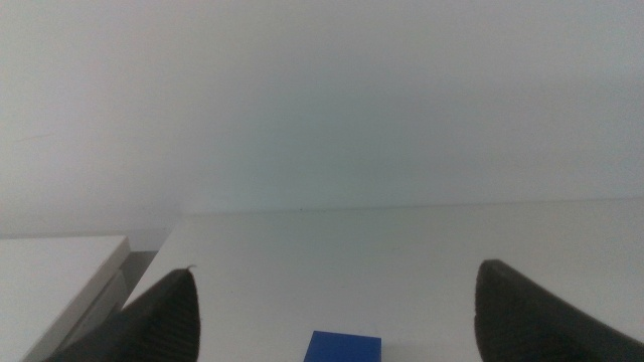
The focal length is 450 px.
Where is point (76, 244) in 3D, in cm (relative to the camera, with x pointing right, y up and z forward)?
(-31.9, -7.9, 58.5)

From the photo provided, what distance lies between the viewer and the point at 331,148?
0.611 meters

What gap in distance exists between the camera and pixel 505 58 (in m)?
0.565

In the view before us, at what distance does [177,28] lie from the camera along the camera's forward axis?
1.829 feet

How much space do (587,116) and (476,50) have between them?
0.172m

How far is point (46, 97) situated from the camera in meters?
0.591

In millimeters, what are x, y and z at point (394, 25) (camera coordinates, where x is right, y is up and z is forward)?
(82, 191, 552)

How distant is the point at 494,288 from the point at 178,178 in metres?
0.582

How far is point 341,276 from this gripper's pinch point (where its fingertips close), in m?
0.380

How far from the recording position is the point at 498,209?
62.2 centimetres

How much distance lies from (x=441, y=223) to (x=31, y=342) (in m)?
0.462

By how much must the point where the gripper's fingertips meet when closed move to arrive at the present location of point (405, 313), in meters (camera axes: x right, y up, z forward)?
(0.069, -0.093, 0.309)

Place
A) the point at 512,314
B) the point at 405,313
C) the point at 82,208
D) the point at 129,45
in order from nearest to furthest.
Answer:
the point at 512,314 → the point at 405,313 → the point at 129,45 → the point at 82,208

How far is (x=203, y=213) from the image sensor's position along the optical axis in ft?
2.140

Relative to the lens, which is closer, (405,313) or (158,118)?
(405,313)

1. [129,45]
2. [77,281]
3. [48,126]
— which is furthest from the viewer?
[48,126]

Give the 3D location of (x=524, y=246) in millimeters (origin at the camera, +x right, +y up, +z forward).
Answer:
(228, -74, 528)

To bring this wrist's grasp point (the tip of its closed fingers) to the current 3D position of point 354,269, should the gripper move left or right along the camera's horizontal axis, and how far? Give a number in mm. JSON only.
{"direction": "right", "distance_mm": 27}

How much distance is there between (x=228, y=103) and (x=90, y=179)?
0.228 meters

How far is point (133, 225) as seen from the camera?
66.1 cm

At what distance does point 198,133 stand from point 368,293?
314mm

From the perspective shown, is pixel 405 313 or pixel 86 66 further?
pixel 86 66

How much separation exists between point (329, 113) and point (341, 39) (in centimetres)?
9.2

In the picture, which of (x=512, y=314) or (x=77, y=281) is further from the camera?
(x=77, y=281)

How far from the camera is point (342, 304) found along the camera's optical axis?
1.464 ft

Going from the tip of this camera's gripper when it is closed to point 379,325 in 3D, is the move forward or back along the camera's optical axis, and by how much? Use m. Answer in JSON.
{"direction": "forward", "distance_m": 0.295}

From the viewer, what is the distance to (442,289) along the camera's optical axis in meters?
0.461
